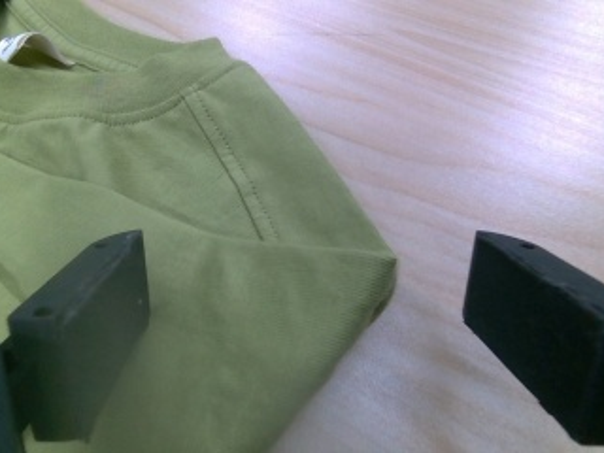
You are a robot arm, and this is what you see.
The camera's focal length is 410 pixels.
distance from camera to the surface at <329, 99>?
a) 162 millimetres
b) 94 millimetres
a
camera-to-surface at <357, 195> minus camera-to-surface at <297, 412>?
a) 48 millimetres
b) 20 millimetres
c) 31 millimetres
a
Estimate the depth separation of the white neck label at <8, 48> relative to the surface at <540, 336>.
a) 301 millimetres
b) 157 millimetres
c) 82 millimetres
c
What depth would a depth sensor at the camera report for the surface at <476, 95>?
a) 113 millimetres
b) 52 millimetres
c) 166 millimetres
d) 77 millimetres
c
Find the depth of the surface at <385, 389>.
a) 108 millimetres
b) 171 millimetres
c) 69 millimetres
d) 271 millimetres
a
